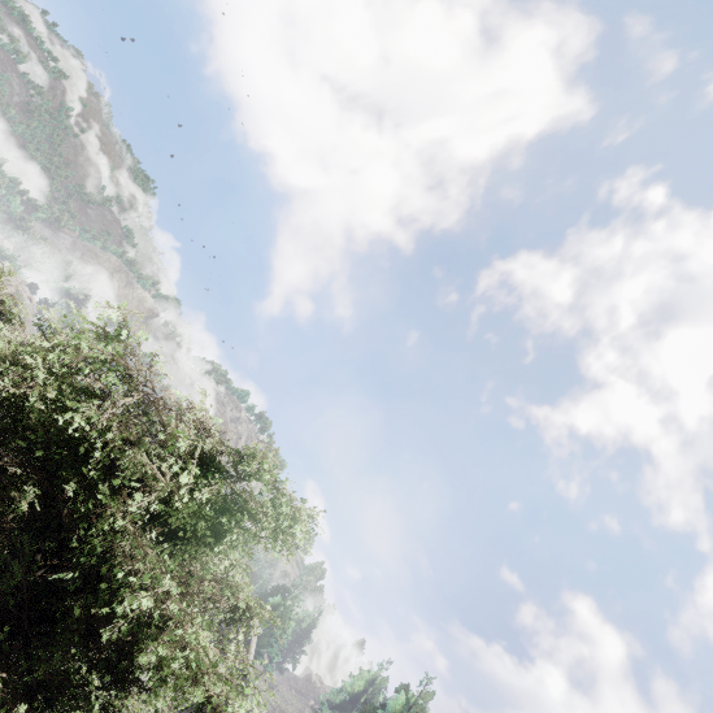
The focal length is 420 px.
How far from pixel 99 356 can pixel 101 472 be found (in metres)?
1.43

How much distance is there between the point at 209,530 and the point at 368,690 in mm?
40371

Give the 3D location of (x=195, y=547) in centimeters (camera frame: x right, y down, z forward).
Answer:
(-241, 283, 616)

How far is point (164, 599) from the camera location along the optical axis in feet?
16.3

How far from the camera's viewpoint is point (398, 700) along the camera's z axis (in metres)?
21.4

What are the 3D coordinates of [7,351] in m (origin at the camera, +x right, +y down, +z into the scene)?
(-5.29, -0.08, 6.12)

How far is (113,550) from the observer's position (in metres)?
5.17

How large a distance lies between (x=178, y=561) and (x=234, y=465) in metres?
1.72

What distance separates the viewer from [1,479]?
5.28m

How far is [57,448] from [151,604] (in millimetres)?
2154

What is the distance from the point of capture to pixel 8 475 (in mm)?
5565

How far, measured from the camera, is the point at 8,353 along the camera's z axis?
615 centimetres

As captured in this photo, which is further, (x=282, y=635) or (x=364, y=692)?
(x=364, y=692)

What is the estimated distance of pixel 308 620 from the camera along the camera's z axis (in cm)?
6041

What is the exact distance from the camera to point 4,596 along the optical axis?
516cm

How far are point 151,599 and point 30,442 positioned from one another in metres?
3.30

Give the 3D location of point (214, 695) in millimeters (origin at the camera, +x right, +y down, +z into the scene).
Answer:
(-1564, 3707, 4591)

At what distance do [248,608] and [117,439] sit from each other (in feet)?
14.5

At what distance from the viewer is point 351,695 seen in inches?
1414
